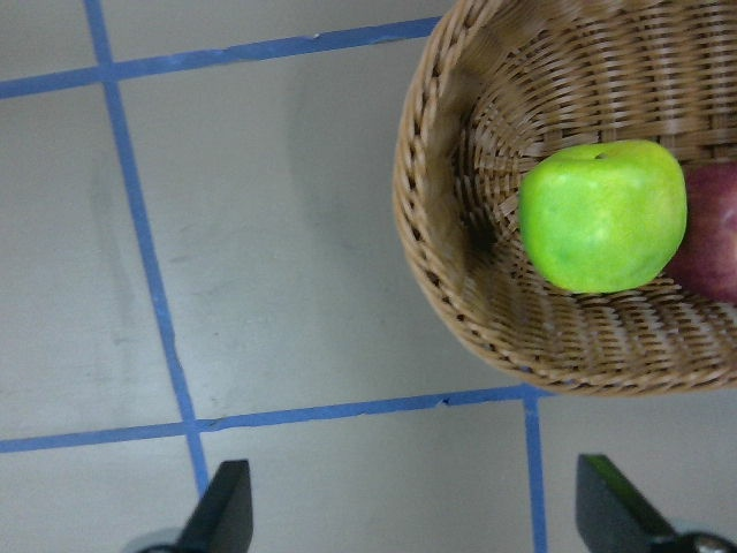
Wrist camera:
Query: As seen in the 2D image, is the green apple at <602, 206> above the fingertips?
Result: Yes
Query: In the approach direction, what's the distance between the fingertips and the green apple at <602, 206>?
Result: 9.7cm
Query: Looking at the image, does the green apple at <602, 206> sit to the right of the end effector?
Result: Yes
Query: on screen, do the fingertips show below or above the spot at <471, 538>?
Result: Above
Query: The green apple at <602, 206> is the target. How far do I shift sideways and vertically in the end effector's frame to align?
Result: Right: 9.5cm, up: 8.0cm
